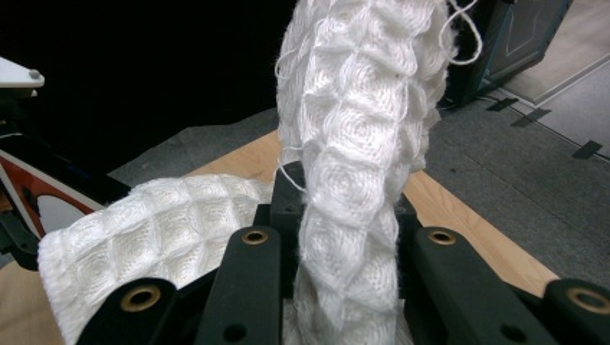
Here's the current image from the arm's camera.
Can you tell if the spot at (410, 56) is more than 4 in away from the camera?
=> Nope.
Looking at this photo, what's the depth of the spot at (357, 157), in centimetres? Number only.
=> 6.8
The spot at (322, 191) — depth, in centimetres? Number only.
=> 6.9
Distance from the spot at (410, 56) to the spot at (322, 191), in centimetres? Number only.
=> 3.6
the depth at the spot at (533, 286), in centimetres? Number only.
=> 35.6
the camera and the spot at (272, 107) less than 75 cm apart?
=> Nope.
